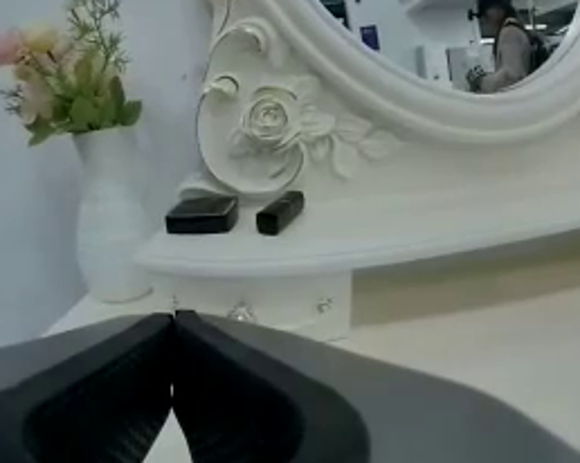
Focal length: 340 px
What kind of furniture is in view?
A white vanity table

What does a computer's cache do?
It keeps frequently used data close at hand so it can be reached faster.

depth of point [306, 3]
Measure in centimetres. Digits only.
28.8

the depth at the black compact case near [201, 214], in centimetres? Digits only.
31.1

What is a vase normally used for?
Holding flowers

What's the distance from my viewpoint to point [129, 30], in centimetres? Digits only.
33.6

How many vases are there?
There is one vase.

How far is point [378, 216] from me, looking through this camera, in centimetres? Digits only.
33.3

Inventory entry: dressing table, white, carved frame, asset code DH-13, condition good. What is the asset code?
DH-13

